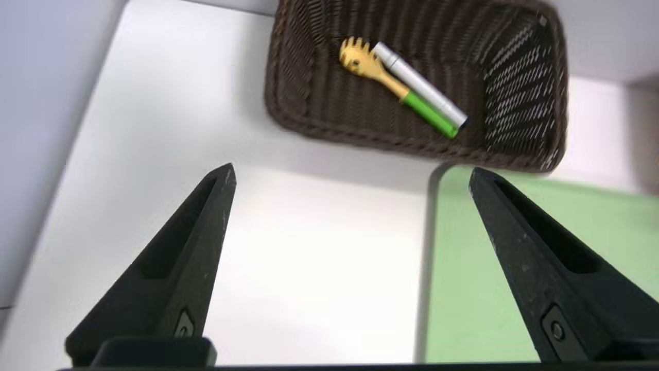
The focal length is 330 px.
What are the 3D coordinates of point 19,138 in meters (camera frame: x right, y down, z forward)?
(-0.305, -0.048, 0.324)

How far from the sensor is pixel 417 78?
1.340 feet

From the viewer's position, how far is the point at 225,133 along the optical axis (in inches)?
15.99

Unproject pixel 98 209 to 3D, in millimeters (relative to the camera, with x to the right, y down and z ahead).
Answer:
(-261, 25, 371)

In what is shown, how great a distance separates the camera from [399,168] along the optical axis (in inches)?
16.25

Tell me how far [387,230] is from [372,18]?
0.26 m

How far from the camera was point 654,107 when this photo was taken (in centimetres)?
46.7

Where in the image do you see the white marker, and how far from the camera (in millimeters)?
(419, 85), 408 millimeters

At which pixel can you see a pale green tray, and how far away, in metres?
[481,302], 0.375 metres

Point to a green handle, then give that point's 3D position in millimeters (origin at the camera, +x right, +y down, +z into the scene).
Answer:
(430, 114), at (127, -91, 413)

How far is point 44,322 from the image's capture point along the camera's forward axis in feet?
1.11

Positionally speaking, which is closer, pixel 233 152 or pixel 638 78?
pixel 233 152

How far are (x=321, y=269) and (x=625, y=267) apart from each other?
14.56 inches

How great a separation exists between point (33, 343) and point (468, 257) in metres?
0.47

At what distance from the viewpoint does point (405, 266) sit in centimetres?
38.2

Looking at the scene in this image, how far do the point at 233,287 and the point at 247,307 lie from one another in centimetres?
2.7

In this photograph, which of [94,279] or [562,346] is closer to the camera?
[562,346]

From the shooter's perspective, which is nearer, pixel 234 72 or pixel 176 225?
pixel 176 225

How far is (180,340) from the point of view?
0.06 metres

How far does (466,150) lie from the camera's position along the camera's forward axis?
1.039ft
